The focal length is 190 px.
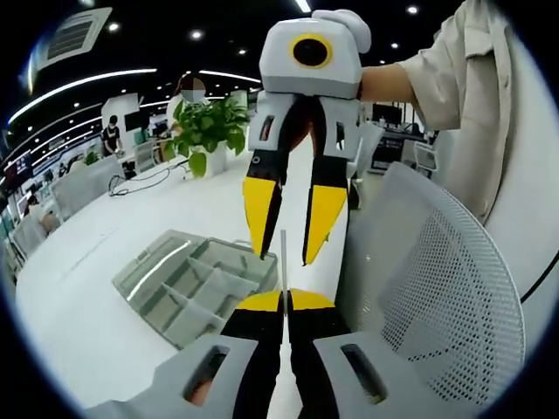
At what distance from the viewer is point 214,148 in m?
0.624

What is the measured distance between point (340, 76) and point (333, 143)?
53 millimetres

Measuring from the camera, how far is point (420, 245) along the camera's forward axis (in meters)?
0.153

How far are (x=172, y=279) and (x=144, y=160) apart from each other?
3022mm

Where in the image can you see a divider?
(284, 263)

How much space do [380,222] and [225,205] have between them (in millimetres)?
359

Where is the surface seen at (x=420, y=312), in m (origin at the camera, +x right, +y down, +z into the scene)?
(0.125, 0.094, 0.114)

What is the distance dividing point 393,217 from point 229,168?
68.1 cm

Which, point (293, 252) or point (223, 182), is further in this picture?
point (223, 182)

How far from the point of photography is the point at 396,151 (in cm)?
242.5

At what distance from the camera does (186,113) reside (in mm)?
565

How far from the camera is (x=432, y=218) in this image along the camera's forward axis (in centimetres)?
14.9

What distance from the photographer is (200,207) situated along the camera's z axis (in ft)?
1.486

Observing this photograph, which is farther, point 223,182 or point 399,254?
point 223,182

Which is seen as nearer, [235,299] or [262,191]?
[262,191]

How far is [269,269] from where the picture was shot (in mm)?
204

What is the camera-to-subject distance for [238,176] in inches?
25.29

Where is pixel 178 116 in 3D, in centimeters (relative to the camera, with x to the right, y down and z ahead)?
(-41.6, -36.4, 57.3)
